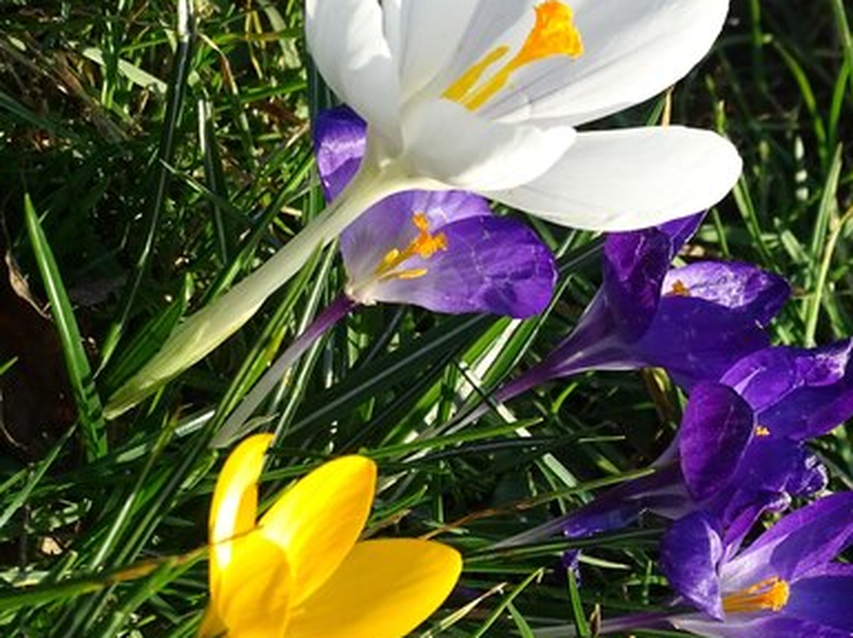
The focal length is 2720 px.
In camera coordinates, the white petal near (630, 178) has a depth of 0.42 metres.
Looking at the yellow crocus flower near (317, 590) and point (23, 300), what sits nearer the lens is the yellow crocus flower near (317, 590).
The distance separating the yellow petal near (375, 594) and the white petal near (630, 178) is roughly 0.08 metres.
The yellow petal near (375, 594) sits 0.40 metres from the camera.
